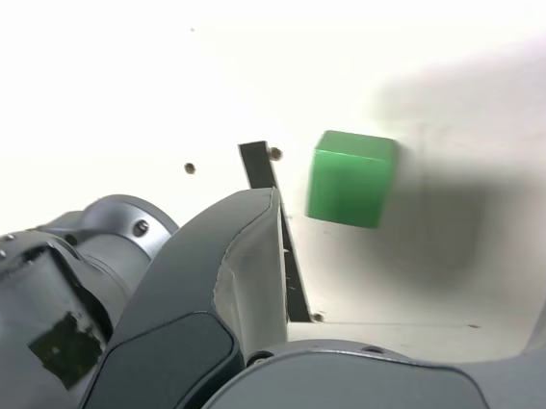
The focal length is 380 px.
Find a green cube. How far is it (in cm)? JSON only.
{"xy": [352, 166], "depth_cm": 18.9}
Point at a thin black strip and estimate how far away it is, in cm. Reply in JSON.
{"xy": [254, 153], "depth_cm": 24.5}
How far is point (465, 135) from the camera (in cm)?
20.5
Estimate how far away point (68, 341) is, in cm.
21.8
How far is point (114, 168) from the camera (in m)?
0.282
